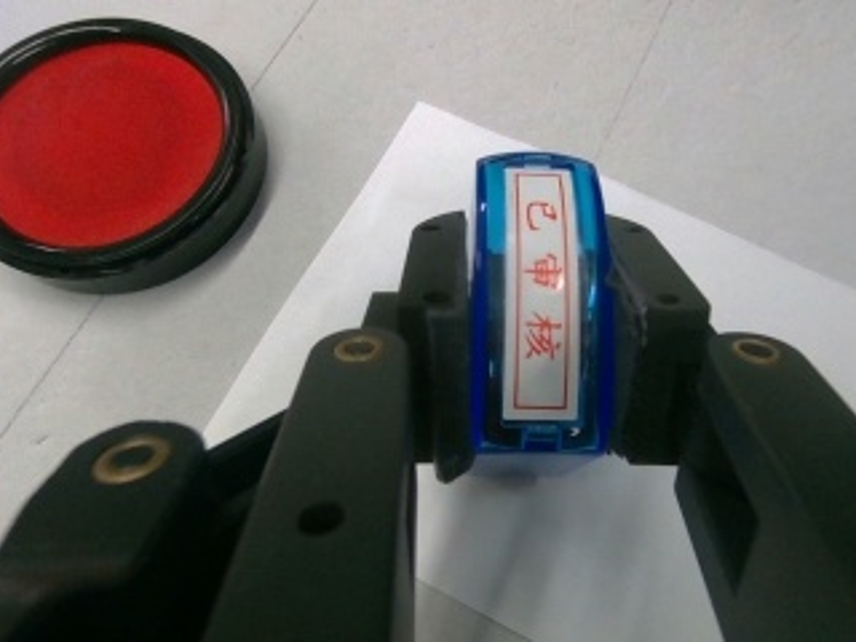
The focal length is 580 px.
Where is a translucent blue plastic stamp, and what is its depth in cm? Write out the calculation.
Pixel: (539, 271)
Opposite edges: (543, 153), (543, 450)
Size in pixels = 450 - 153 = 297 px
Actual size ~ 5.2 cm
Distance = focal length * actual size / size in pixels = 580 * 5.2 / 297 = 10.2 cm
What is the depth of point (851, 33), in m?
0.164
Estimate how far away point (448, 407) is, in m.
0.089
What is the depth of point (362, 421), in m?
0.065
